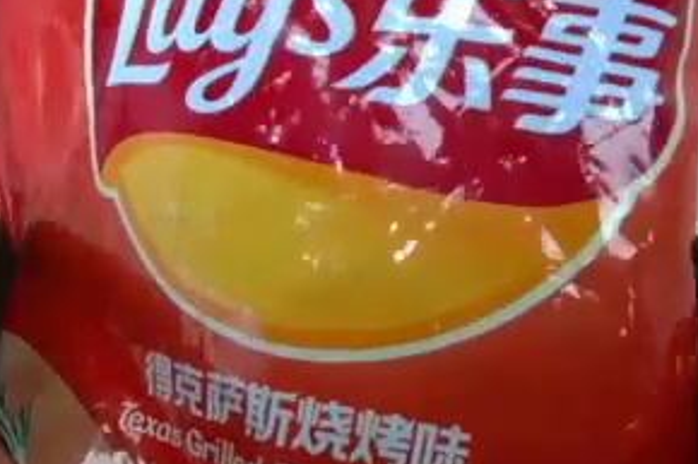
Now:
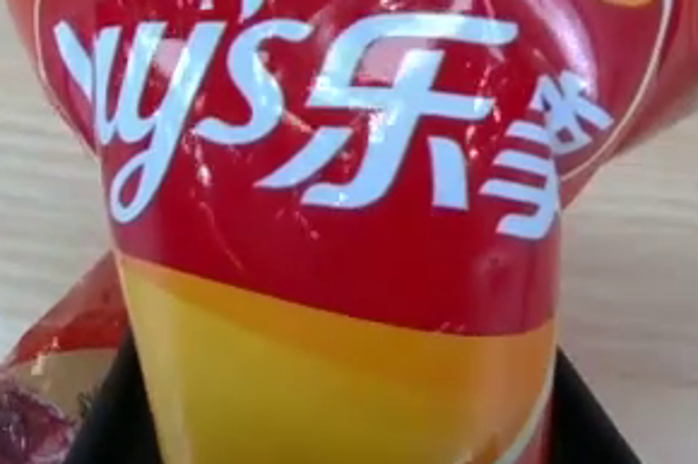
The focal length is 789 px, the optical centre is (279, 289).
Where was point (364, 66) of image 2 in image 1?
moved
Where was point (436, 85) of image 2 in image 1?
moved
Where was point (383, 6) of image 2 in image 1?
moved
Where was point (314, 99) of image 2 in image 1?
moved
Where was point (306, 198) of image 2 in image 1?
moved
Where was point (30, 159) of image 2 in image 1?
out of view
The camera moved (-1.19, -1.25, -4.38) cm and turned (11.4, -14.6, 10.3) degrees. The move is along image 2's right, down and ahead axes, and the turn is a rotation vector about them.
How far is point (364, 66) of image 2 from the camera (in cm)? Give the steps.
Same point in image 1: it moved, so can't triangulate
Depth by eye ≈ 6.2 cm
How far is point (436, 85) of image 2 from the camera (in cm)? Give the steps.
Same point in image 1: it moved, so can't triangulate
Depth by eye ≈ 6.2 cm
